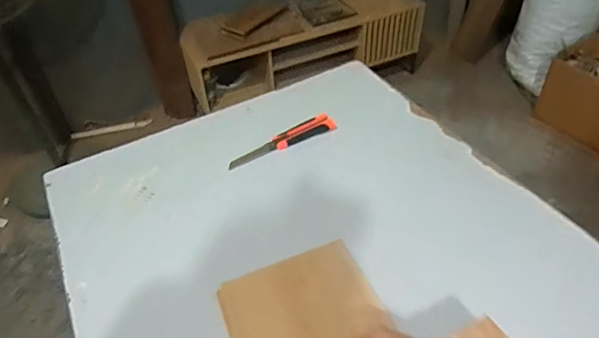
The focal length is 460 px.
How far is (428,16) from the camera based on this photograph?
8.806ft

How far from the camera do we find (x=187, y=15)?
216.5cm

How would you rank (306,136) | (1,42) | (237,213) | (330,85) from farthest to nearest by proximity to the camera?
1. (1,42)
2. (330,85)
3. (306,136)
4. (237,213)

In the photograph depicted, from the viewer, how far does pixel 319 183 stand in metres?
0.80

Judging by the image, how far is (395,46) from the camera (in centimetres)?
236.8

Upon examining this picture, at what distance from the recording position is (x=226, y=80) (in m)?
2.15

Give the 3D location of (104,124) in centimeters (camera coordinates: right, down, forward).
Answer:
(-99.6, -22.7, 231.4)

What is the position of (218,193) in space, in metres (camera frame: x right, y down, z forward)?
(-0.140, 0.043, 0.780)

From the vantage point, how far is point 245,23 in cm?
221.3

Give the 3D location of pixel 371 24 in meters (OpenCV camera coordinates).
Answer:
(0.339, -0.680, 2.169)

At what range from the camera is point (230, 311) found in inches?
21.96

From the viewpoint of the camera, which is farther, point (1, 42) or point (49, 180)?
point (1, 42)

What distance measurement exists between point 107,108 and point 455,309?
83.87 inches

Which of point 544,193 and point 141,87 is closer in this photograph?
point 544,193

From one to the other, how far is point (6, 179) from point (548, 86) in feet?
8.39

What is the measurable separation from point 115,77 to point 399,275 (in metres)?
1.89

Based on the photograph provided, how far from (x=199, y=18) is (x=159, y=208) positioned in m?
1.64

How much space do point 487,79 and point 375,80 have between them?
1.75 meters

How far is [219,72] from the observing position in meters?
2.11

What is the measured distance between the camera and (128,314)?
0.62 metres

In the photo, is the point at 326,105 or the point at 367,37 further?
the point at 367,37

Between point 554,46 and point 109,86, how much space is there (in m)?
2.15

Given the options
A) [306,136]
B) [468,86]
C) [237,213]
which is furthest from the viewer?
[468,86]
